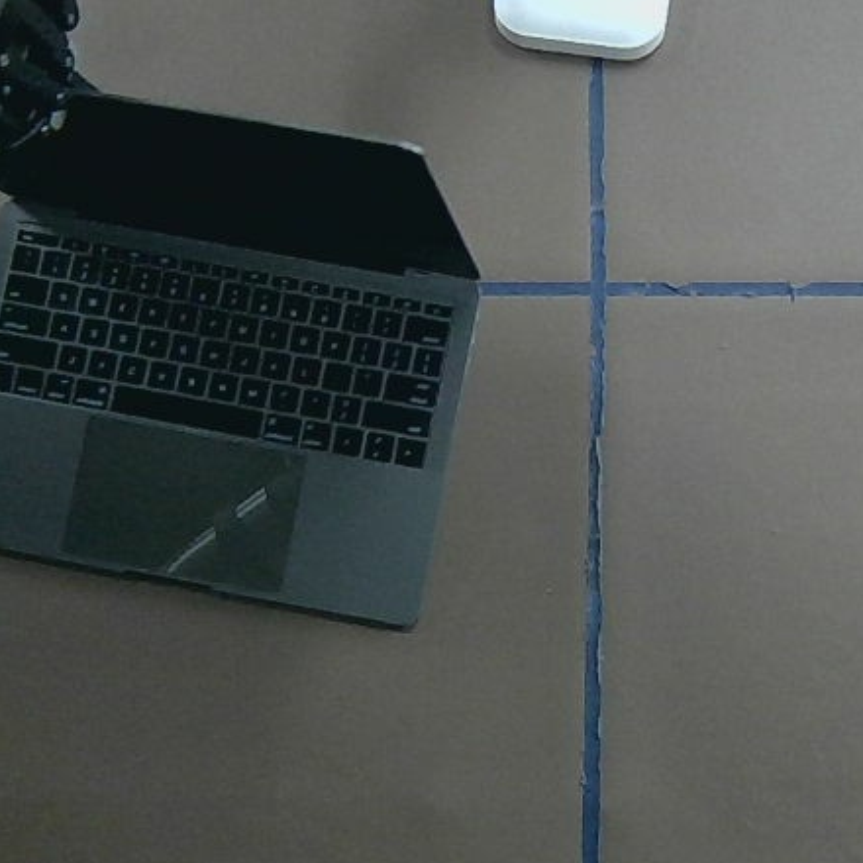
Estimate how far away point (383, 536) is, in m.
0.817
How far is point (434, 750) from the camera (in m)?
0.793
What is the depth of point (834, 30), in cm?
97.6
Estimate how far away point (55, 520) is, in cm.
82.6
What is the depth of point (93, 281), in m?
0.844
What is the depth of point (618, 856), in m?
0.771
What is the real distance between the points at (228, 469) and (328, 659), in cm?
13.0
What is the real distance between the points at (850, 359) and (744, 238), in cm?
10.9
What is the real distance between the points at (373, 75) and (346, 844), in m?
0.516
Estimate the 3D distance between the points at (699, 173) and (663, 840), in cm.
43.9
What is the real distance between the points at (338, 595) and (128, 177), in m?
0.293
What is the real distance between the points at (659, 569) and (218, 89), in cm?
45.9
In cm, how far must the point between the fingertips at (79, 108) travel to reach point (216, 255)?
18.4
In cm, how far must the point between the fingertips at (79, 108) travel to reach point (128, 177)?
19.4
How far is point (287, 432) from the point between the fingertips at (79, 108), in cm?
23.1
